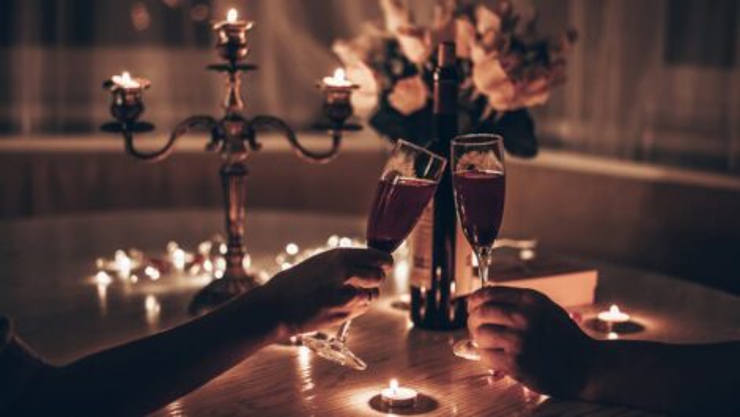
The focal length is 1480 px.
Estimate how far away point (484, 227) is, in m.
1.415
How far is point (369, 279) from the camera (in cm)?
140.1
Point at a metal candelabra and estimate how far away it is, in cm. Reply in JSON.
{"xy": [227, 142], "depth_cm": 165.7}
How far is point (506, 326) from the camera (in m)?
1.365
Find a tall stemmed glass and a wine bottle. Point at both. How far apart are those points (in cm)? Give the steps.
Tall stemmed glass: pixel (389, 224), depth: about 141.8 cm
Wine bottle: pixel (440, 219), depth: about 153.7 cm
Difference across the image: about 5.4 cm
Depth difference = 153.7 - 141.8 = 11.9 cm
Distance = sqrt(difference across the image^2 + depth difference^2) = sqrt(5.4^2 + 11.9^2) = 13.1 cm
